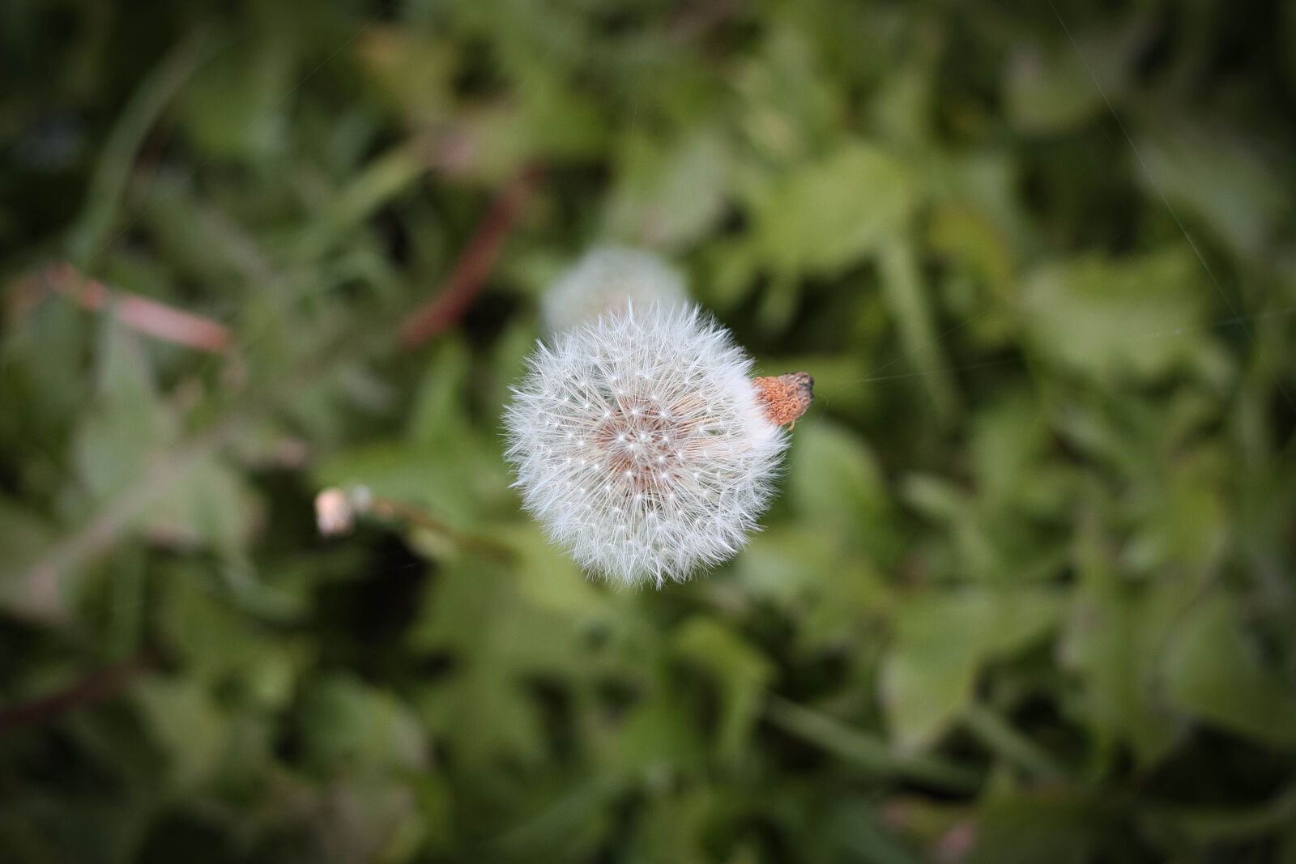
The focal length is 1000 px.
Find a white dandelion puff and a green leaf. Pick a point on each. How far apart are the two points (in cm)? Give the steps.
White dandelion puff: pixel (645, 443), depth ~ 13.9 cm
Green leaf: pixel (954, 652), depth ~ 22.7 cm
Gap across the image ~ 8.5 cm
Depth gap = 22.7 - 13.9 = 8.8 cm
Straight-line distance = sqrt(gap across the image**2 + depth gap**2) = sqrt(8.5**2 + 8.8**2) = 12.2 cm
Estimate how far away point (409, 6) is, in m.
0.30
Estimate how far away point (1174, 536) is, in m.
0.23
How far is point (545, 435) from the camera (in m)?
0.14
